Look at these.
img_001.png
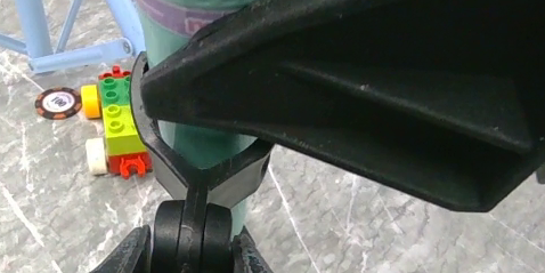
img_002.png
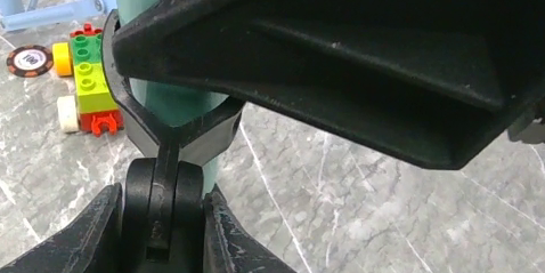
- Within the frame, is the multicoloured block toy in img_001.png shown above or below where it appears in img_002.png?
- below
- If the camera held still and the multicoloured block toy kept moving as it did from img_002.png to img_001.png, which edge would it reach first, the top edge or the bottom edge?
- the bottom edge
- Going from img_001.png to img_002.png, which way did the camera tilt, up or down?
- down
